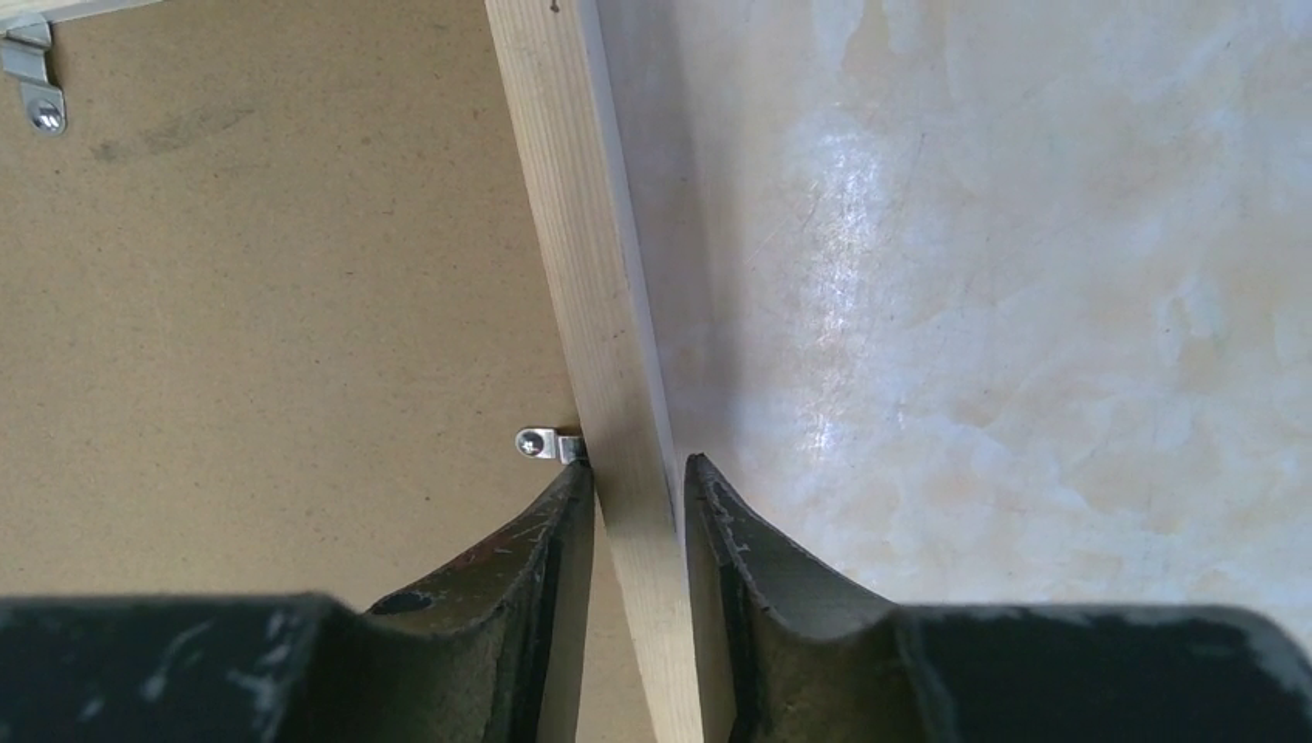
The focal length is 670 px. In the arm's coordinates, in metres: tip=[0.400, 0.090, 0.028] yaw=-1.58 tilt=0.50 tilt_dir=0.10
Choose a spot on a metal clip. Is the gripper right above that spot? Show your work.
Metal clip: pixel (34, 81)
Where the gripper would land: (638, 468)
Error right in the picture ≈ -0.111 m
Error up in the picture ≈ 0.079 m
Picture right, in the arm's axes = (cos(yaw), sin(yaw)) = (cos(-1.58), sin(-1.58)) = (-0.009, -1.000)
Picture up, in the arm's axes = (-sin(yaw), cos(yaw)) = (1.000, -0.009)
Move = error right · picture right + error up · picture up = -0.111 · (-0.009, -1.000) + 0.079 · (1.000, -0.009) = (0.080, 0.110) m
Target = tip + move = (0.400, 0.090) + (0.080, 0.110) = (0.480, 0.200) m
Length of the move = √(0.080² + 0.110²) = 0.136 m
Lined up (within 0.02 m)? 0.136 ≥ 0.02, so no
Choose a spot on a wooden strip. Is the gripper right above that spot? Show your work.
Wooden strip: pixel (543, 31)
Where the gripper would land: (638, 468)
Error right in the picture ≈ -0.014 m
Error up in the picture ≈ 0.086 m
Picture right, in the arm's axes = (cos(yaw), sin(yaw)) = (cos(-1.58), sin(-1.58)) = (-0.009, -1.000)
Picture up, in the arm's axes = (-sin(yaw), cos(yaw)) = (1.000, -0.009)
Move = error right · picture right + error up · picture up = -0.014 · (-0.009, -1.000) + 0.086 · (1.000, -0.009) = (0.086, 0.013) m
Target = tip + move = (0.400, 0.090) + (0.086, 0.013) = (0.486, 0.103) m
Length of the move = √(0.086² + 0.013²) = 0.087 m
Lined up (within 0.02 m)? 0.087 ≥ 0.02, so no
